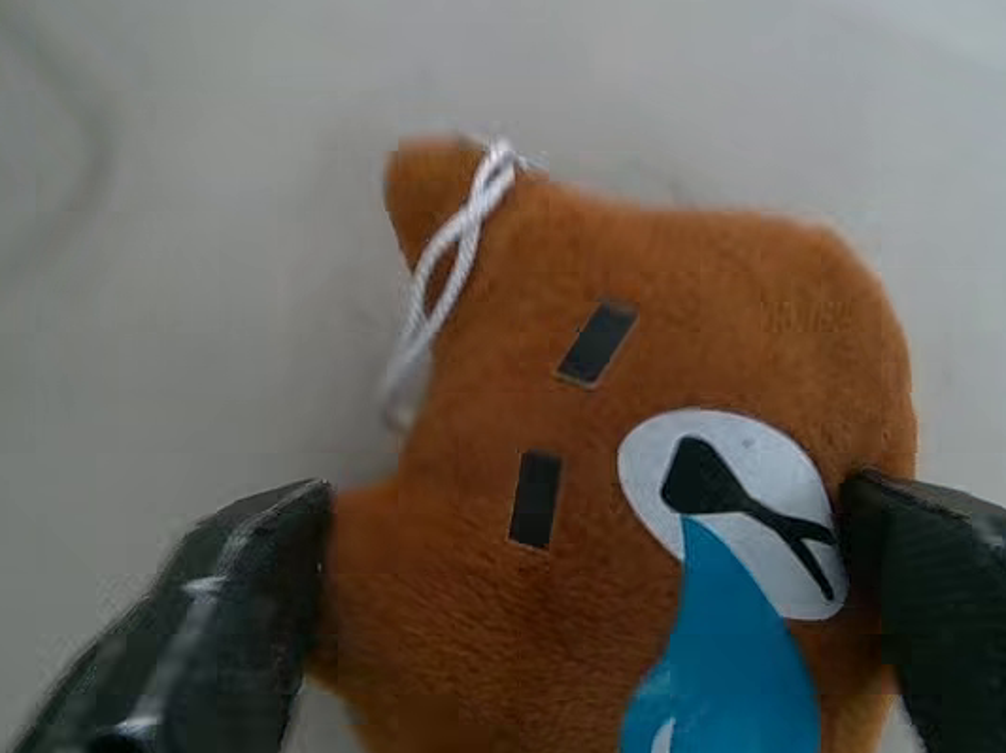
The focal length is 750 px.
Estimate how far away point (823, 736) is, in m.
0.086
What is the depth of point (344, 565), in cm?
9.2
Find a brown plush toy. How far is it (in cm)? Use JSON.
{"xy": [638, 361], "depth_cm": 9.6}
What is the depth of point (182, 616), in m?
0.067
